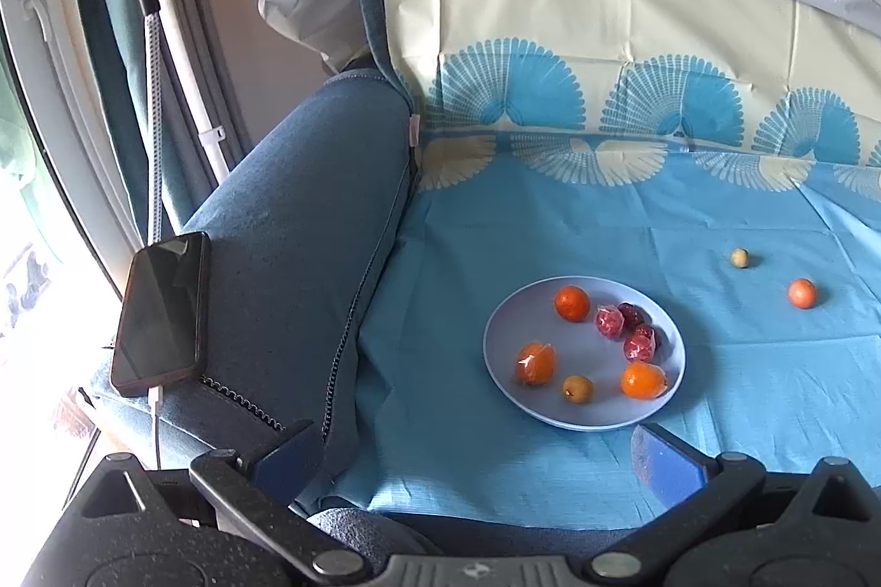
In the camera view, does sliding the small orange fruit at column 644, row 381 toward the phone mean moving it left or right?
=> left
Is it false that the phone is closer to the camera than the small brown round fruit at column 577, row 386?
=> no
Should the photographer's focus distance for the small orange fruit at column 644, row 381 be set farther or nearer compared with that for the phone?
=> farther
If the image's left-right axis were reversed, which side of the small brown round fruit at column 577, row 386 would the phone be on: right or left?
=> right
If the camera wanted to lean toward the small orange fruit at column 644, row 381, which way would it lean, right or left?
=> right
